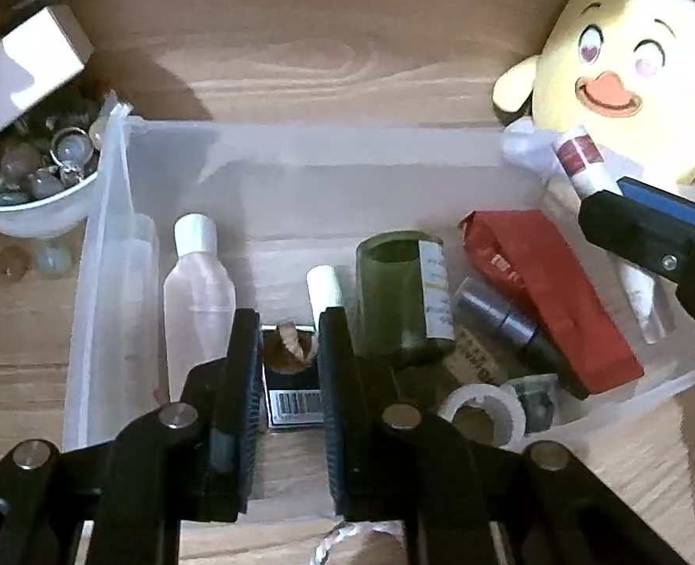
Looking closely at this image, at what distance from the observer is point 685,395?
0.826ft

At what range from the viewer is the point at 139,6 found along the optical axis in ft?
0.711

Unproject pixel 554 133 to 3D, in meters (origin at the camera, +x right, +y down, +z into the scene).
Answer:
(0.128, -0.085, 0.264)

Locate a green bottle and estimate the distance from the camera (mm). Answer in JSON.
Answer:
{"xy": [403, 296], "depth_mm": 196}

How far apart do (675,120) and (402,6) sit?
19.6cm

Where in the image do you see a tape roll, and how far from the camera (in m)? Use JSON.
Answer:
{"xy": [482, 410], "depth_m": 0.195}

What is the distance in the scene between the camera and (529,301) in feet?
0.759

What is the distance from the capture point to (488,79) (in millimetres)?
352

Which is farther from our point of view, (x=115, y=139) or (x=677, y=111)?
(x=677, y=111)

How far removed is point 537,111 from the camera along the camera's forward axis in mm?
322

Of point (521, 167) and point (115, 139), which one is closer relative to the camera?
point (115, 139)

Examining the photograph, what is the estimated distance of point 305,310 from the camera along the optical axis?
0.239 meters

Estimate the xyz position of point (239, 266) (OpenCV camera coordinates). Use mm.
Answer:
(-56, -8, 246)

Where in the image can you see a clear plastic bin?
[293,139]

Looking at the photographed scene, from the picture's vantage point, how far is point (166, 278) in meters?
0.210

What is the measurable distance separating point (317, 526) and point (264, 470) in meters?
0.032

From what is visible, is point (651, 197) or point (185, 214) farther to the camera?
point (185, 214)

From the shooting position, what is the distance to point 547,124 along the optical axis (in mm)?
308

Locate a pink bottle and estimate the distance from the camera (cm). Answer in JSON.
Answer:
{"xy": [199, 296], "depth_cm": 20.9}

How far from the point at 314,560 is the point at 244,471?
0.389 ft

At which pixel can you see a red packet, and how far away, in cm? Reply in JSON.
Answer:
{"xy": [544, 300], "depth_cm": 23.0}

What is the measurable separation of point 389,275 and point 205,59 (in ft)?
0.576
